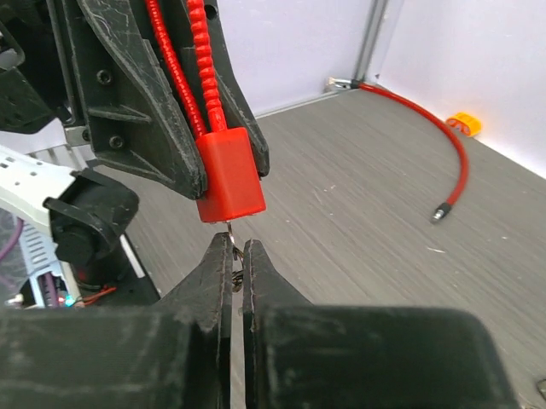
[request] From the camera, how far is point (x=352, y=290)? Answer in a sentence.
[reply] Its depth is about 49.2 centimetres.
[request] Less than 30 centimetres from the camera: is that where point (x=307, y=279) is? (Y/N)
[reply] N
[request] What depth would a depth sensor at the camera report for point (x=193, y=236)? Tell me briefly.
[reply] Looks like 52.9 centimetres.
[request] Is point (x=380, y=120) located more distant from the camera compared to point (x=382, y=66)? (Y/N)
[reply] N
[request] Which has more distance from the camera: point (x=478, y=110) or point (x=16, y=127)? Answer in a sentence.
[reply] Point (x=478, y=110) is further away.
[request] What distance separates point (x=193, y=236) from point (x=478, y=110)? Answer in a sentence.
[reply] They're about 66.0 centimetres apart.
